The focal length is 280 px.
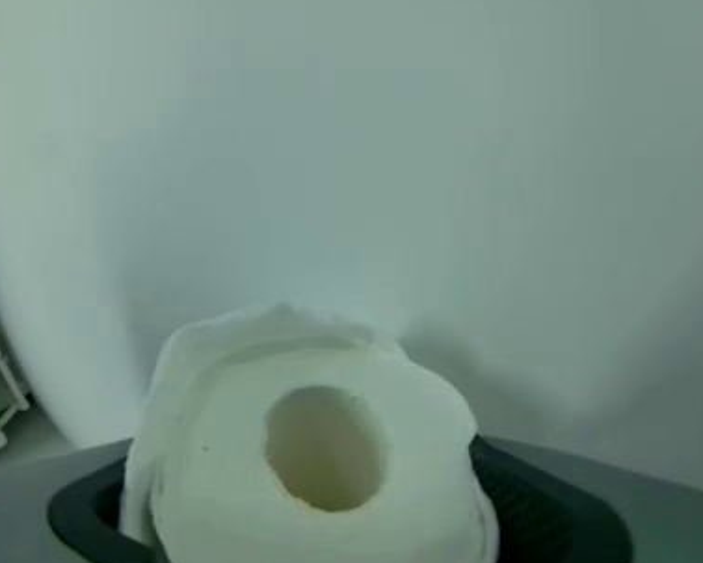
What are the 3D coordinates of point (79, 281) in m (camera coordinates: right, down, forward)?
(-0.310, -0.006, 0.242)

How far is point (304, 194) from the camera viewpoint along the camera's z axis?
14.9 centimetres

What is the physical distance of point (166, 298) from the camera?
0.198m

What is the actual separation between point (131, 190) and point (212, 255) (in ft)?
0.312

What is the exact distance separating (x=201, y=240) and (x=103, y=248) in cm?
14.0

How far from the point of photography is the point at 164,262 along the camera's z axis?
0.612 feet

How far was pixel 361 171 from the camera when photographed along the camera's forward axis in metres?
0.139

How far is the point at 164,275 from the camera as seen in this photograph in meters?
0.191

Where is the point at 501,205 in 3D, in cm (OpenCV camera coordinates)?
(7.2, -3.7, 12.6)

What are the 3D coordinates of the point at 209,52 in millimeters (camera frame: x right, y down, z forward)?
(-83, -140, 133)

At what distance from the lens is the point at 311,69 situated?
0.127m

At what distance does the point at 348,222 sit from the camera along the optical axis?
14.8 centimetres

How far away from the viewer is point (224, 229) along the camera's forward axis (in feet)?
0.541

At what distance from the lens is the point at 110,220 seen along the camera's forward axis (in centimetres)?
19.5

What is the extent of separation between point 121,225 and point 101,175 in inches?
1.99
